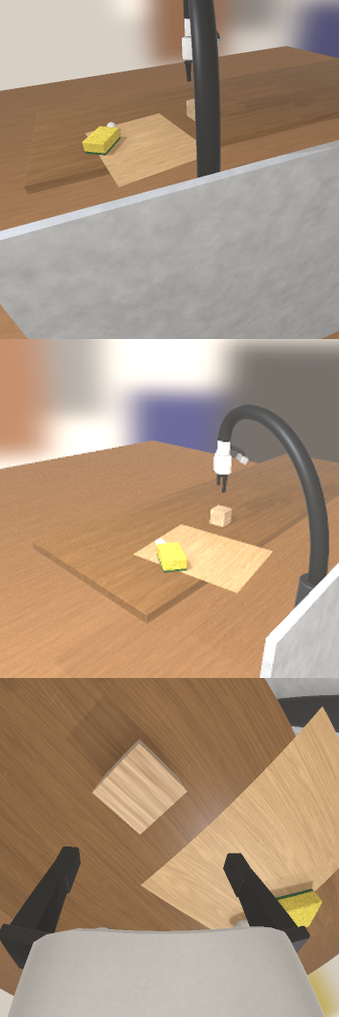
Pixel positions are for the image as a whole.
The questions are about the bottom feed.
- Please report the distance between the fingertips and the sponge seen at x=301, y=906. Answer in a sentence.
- The sponge seen at x=301, y=906 is located 0.341 m from the end effector's fingertips.
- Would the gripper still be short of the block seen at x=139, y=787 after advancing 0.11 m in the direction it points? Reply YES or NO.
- NO
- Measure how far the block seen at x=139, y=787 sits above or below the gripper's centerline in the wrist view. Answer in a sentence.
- In the gripper's frame, the block seen at x=139, y=787 sits relative to its pointing line, up or down, at 0.014 m up.
